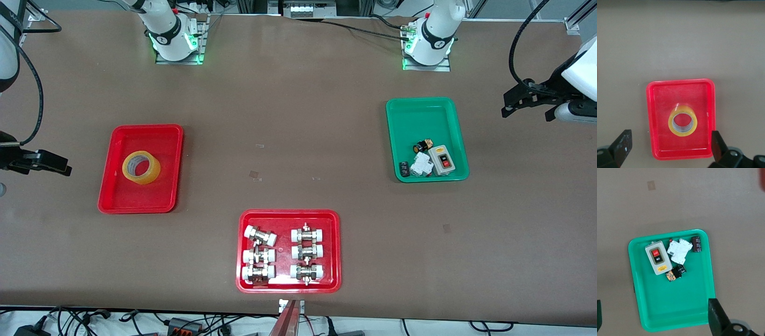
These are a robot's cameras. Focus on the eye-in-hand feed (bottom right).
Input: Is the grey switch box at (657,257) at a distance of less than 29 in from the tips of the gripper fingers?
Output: yes
